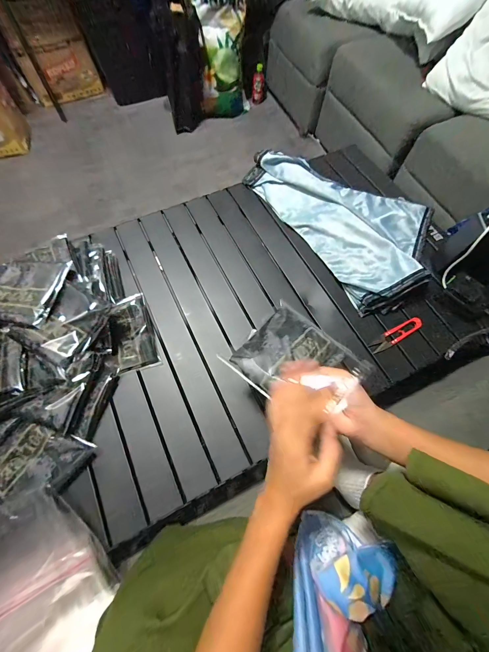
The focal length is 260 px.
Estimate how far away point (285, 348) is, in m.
0.353
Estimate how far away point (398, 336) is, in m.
0.508
